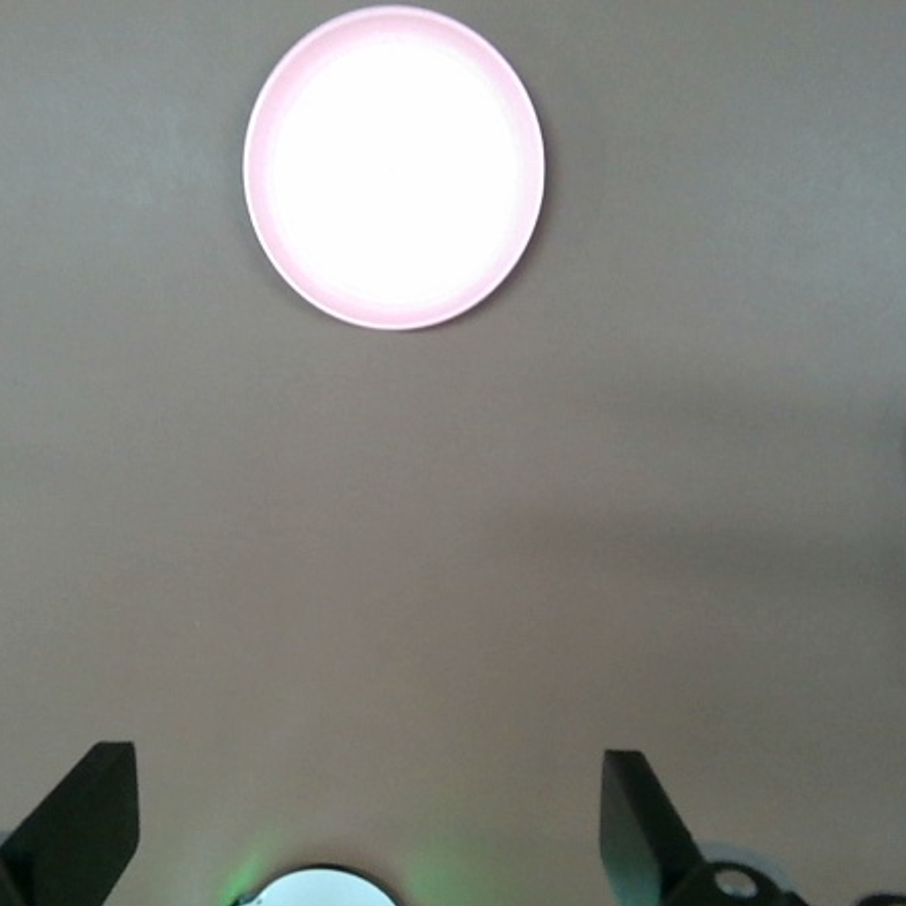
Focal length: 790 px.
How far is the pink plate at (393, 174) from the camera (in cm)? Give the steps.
Actual size ≈ 19.6 cm
Opposite edges: (245, 167), (542, 167)
Apparent size = 542 - 245 = 297 px
Depth = focal length · actual size / apparent size = 790 · 19.6 / 297 = 52.1 cm
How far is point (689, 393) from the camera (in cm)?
57.1
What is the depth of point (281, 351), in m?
0.58
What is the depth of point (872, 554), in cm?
59.9
